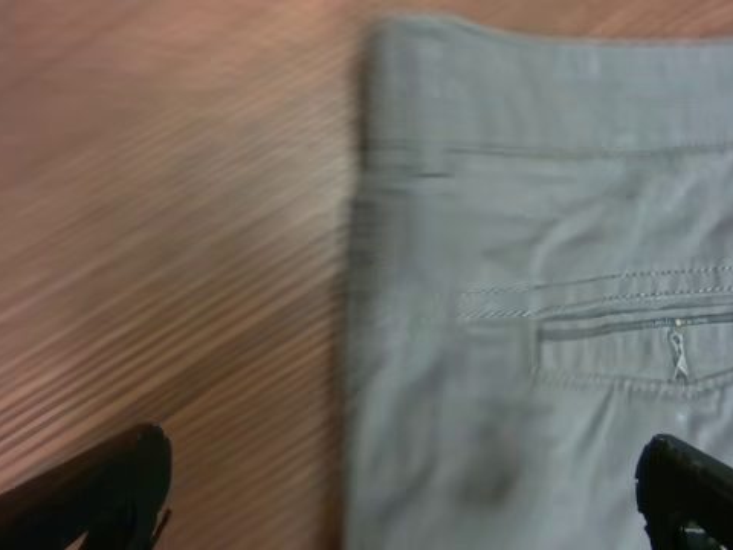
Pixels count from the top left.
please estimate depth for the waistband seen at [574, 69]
About 18.2 cm
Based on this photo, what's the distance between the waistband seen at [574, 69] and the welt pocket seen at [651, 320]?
About 10.0 cm
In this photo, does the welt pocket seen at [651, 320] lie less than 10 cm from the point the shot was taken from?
No
